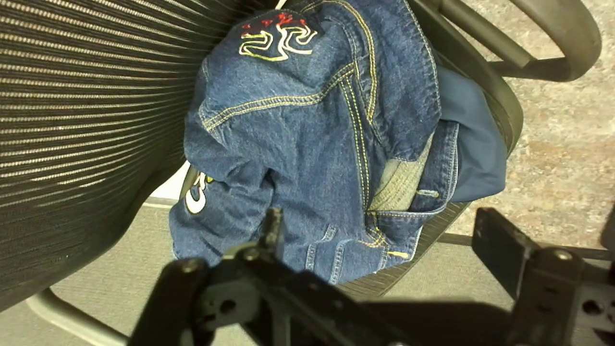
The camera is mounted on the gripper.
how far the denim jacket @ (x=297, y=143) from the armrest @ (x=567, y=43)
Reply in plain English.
The real-world distance between the denim jacket @ (x=297, y=143) and the armrest @ (x=567, y=43) is approximately 24.9 cm.
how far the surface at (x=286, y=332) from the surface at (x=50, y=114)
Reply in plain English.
The real-world distance between the surface at (x=286, y=332) and the surface at (x=50, y=114) is approximately 29.3 cm.
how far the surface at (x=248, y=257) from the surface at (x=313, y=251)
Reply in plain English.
The real-world distance between the surface at (x=248, y=257) and the surface at (x=313, y=251) is approximately 42.9 cm.
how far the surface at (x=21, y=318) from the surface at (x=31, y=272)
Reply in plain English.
The real-world distance between the surface at (x=21, y=318) and the surface at (x=31, y=272) is approximately 132.0 cm.
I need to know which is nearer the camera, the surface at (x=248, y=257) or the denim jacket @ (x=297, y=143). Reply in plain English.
Of the surface at (x=248, y=257) and the denim jacket @ (x=297, y=143), the lower depth value goes to the surface at (x=248, y=257).
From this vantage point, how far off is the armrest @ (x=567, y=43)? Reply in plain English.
Measured from the camera, the armrest @ (x=567, y=43) is 29.6 cm away.
